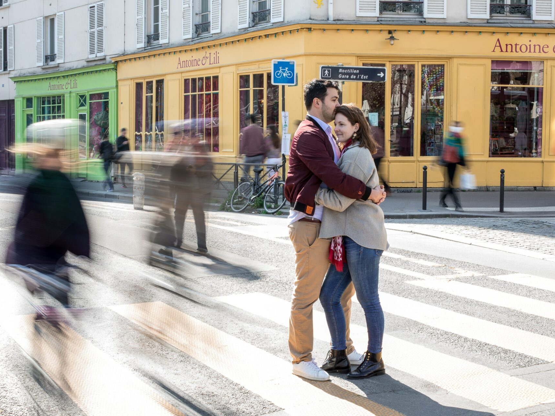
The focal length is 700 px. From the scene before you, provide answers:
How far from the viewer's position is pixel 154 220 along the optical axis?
6900 millimetres

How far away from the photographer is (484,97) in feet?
63.9

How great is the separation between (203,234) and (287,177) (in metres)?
3.49

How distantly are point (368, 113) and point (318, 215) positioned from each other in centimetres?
1528

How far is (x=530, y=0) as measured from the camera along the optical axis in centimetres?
1979

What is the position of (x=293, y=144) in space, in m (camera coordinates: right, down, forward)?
(0.11, -0.43, 4.78)

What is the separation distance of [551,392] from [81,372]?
10.5 feet

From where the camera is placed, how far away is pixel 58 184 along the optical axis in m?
4.99

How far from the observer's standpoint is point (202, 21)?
23.5 metres

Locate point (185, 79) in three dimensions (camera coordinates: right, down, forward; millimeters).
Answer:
(-3194, -4459, 24120)

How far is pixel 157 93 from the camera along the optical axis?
25.6m

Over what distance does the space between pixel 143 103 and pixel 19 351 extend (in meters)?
21.7

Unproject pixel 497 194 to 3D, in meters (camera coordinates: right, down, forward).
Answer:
(5.91, -0.36, 18.84)

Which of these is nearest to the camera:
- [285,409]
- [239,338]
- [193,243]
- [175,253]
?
[285,409]

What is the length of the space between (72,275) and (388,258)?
5.33m

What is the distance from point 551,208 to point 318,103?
39.2 ft

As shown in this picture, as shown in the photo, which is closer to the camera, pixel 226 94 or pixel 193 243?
pixel 193 243

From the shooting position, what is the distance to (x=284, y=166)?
16.2 meters

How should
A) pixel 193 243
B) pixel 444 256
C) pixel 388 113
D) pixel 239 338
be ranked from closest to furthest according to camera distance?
pixel 239 338 < pixel 193 243 < pixel 444 256 < pixel 388 113

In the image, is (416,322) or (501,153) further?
(501,153)

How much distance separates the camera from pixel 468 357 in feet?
17.6

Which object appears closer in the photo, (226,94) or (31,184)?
(31,184)

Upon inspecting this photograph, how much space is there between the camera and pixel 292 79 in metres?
15.0
